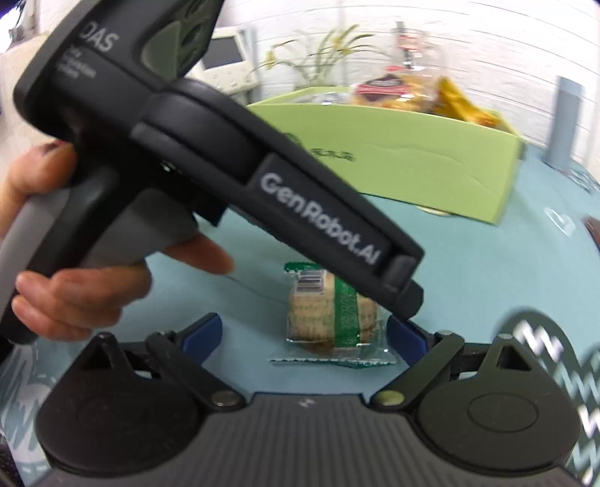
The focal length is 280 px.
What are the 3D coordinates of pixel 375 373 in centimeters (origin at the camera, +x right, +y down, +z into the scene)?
(3.5, 6.7, 13.8)

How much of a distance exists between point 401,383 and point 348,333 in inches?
2.82

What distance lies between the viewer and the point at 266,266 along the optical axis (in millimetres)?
211

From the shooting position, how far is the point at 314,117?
25.5 cm

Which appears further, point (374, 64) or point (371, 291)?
point (374, 64)

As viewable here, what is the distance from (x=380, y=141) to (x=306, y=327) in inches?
7.31

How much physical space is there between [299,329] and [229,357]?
50 mm

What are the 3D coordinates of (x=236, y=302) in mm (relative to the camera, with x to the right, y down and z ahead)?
(-50, 36, 185)

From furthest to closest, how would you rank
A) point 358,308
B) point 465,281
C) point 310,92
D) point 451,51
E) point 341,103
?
point 451,51 → point 310,92 → point 341,103 → point 465,281 → point 358,308

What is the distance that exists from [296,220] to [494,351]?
7.6cm

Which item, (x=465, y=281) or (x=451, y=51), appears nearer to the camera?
(x=465, y=281)

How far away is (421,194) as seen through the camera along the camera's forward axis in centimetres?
25.1

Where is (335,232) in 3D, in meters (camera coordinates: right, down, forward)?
(0.006, -0.004, 0.065)

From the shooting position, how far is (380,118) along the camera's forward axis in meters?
0.225

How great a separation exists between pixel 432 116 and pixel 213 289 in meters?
0.226

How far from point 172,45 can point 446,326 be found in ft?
0.663

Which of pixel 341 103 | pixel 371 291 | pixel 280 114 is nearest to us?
pixel 371 291

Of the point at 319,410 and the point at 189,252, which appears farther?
the point at 189,252

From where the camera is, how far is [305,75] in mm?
566

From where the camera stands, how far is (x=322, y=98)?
0.321m

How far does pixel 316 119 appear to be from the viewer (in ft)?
0.835

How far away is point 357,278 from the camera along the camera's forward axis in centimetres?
7.1

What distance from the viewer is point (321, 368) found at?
0.144 meters
